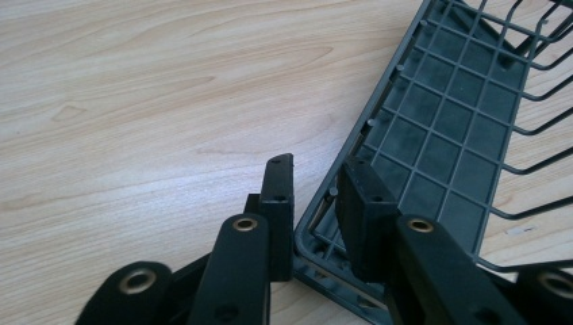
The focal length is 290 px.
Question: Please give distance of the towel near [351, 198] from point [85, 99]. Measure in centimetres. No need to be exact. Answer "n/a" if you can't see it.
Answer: n/a

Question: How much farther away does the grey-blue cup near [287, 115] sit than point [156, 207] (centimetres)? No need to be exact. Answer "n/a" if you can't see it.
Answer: n/a

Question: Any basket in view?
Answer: Yep.

